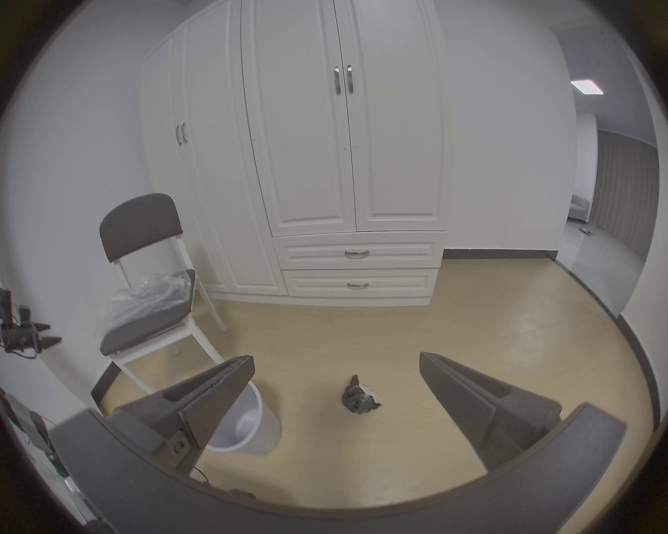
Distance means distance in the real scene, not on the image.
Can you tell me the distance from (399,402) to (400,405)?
1.2cm

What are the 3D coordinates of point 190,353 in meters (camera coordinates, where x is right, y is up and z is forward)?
(-0.799, -0.473, 0.774)

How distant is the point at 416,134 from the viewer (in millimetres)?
532

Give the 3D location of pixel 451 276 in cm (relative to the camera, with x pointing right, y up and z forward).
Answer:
(82.4, -6.4, 114.4)

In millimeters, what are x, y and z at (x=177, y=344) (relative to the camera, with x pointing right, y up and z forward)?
(-946, -462, 819)

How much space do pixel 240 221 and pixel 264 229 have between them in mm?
137

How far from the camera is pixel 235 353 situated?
0.79 metres

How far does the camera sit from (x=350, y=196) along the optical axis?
697 mm

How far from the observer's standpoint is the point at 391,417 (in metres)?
0.50

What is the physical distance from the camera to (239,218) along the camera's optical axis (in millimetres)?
808

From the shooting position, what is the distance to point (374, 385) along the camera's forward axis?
0.61m

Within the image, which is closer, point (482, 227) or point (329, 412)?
point (329, 412)

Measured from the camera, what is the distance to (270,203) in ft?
2.47

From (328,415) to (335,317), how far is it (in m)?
0.50

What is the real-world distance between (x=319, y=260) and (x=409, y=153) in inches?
23.59

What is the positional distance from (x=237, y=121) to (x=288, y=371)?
3.559 feet

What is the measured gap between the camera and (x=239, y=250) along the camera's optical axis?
0.91 meters

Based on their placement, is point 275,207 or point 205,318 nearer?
point 275,207

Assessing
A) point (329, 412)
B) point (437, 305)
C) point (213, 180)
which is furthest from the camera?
point (437, 305)

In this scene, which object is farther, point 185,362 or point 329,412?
point 185,362

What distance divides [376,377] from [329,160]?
34.16 inches

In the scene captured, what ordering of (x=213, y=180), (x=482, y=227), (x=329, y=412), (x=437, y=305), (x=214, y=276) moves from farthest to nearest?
(x=482, y=227) → (x=214, y=276) → (x=437, y=305) → (x=213, y=180) → (x=329, y=412)

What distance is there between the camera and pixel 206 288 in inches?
44.06
